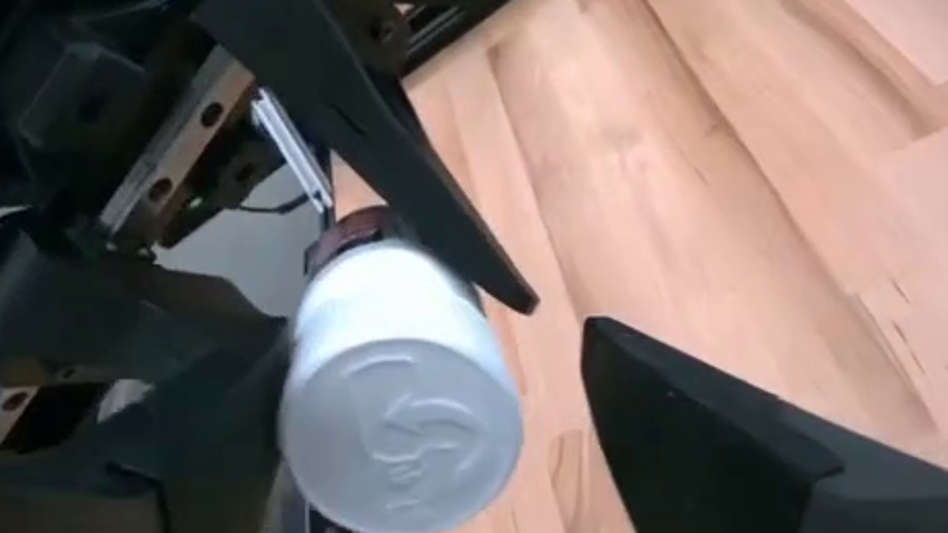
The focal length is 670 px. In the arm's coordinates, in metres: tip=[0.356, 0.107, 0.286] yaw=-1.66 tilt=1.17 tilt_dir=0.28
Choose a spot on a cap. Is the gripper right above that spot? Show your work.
Cap: at (402, 398)
Going straight down, the gripper lands at: (446, 340)
Offset right in the image: about 0.006 m (measured parallel to the ground, though from here the point appears left of the landing spot)
Offset up in the image: about -0.018 m
Image right, in the arm's axes = (cos(yaw), sin(yaw)) = (cos(-1.66), sin(-1.66)) = (-0.089, -0.996)
Image up, in the arm's axes = (-sin(yaw), cos(yaw)) = (0.996, -0.089)
Move = offset right * image right + offset up * image up = 0.006 * (-0.089, -0.996) + (-0.018) * (0.996, -0.089) = (-0.018, -0.004) m
Goal = tip + move = (0.356, 0.107) + (-0.018, -0.004) = (0.338, 0.103) m
Length of the move = sqrt((-0.018)^2 + (-0.004)^2) = 0.018 m
Lined up (within 0.02 m)? 0.018 < 0.02, so yes
